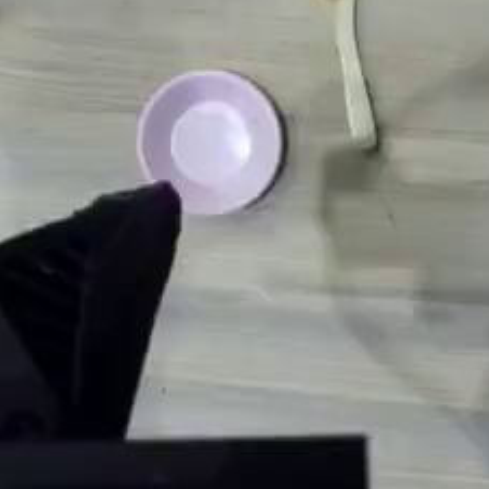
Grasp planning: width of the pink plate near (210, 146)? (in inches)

3.1 in

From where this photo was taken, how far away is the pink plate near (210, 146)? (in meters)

0.435 m

